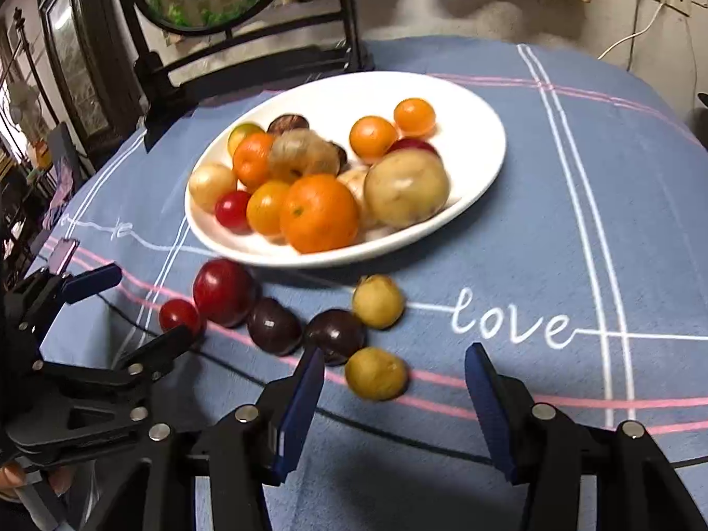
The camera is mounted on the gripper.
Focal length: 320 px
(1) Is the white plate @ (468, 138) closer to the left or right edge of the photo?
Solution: right
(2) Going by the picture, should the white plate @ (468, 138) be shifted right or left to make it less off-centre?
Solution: left
